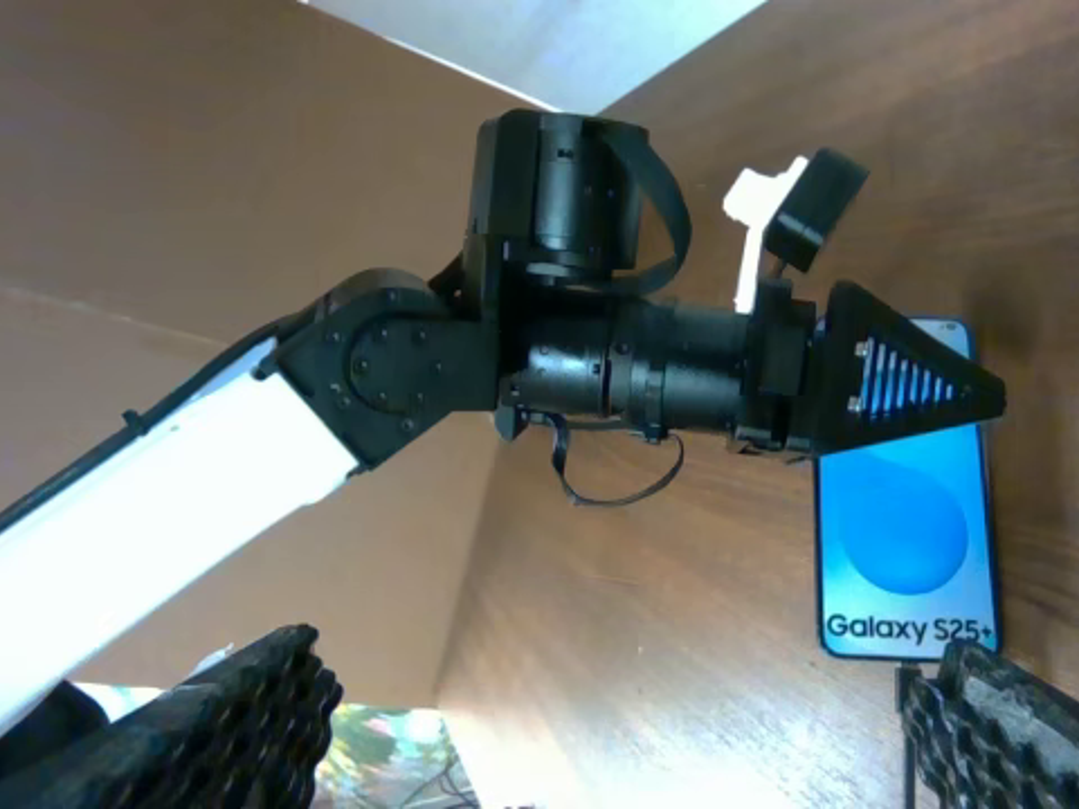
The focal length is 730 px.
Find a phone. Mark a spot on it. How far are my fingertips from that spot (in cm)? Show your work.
Where the fingertips would meet: at (630, 670), depth ≈ 9.5 cm
Phone: at (900, 491), depth ≈ 31.8 cm
Forward = object depth - fingertip depth = 31.8 - 9.5 = 22.3 cm
Right of the fingertips ≈ 11.7 cm
Down from the fingertips ≈ 0.4 cm
Distance = sqrt(forward^2 + right^2 + down^2) = sqrt(22.3^2 + 11.7^2 + 0.4^2) = 25.2 cm
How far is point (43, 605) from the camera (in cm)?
25.9
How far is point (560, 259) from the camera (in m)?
0.291
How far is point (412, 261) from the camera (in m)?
0.919
